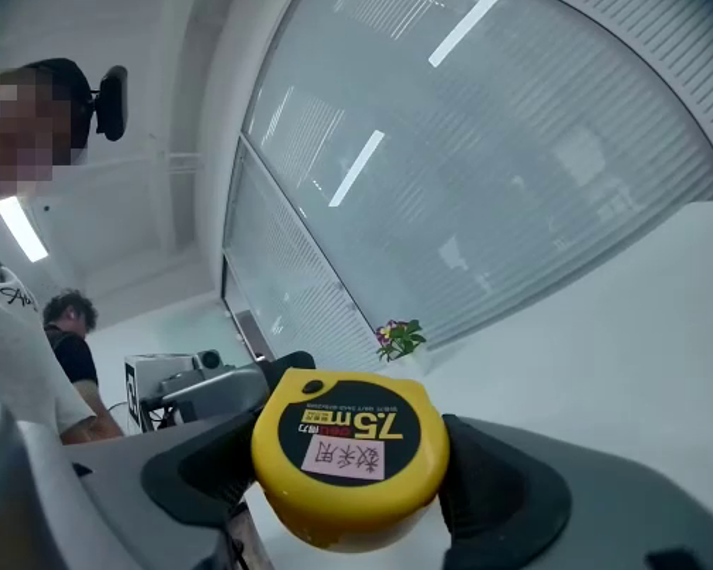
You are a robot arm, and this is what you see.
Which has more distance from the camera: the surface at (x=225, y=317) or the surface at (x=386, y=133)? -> surface at (x=225, y=317)
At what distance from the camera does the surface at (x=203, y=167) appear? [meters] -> 1.73
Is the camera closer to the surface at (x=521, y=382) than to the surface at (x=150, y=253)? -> Yep.
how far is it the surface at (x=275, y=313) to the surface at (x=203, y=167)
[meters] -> 1.72
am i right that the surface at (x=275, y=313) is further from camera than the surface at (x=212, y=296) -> Nope.
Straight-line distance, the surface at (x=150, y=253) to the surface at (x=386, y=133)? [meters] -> 3.30
